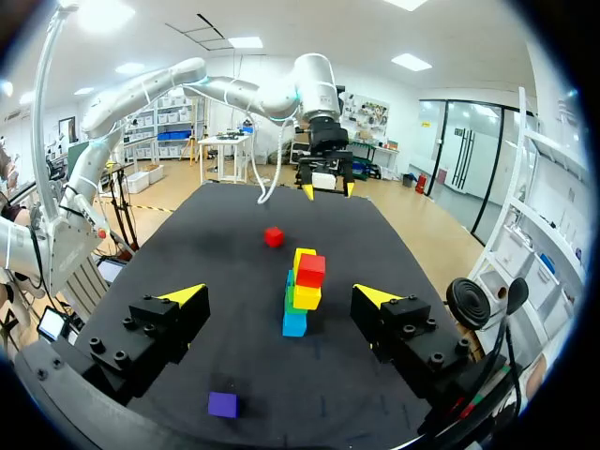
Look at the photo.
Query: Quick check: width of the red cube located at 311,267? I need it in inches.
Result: about 1.2 in
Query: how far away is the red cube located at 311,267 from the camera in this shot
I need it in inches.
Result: about 8.8 in
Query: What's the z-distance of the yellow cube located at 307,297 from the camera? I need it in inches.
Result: about 8.9 in
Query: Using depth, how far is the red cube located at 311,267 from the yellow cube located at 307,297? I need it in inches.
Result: about 1.6 in
